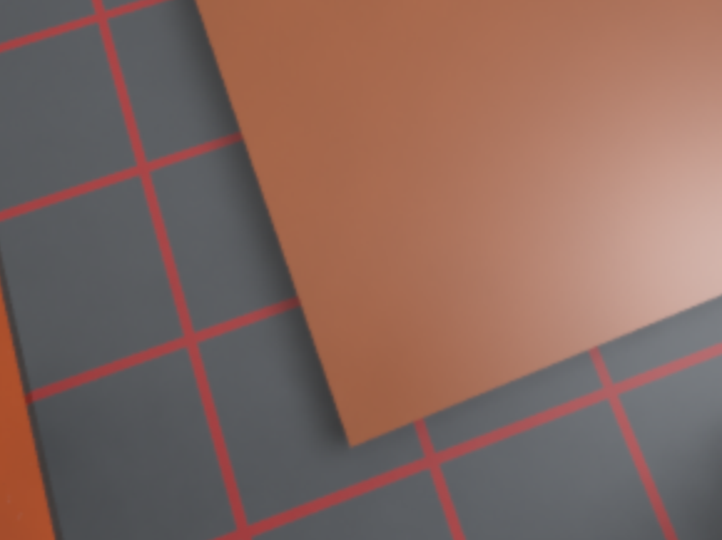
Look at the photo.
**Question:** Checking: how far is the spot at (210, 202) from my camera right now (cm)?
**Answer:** 11.7 cm

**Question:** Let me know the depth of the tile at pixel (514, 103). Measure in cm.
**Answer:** 10.9 cm

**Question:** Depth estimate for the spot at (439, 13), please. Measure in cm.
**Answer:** 11.1 cm

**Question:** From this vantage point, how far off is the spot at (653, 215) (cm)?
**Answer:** 10.6 cm

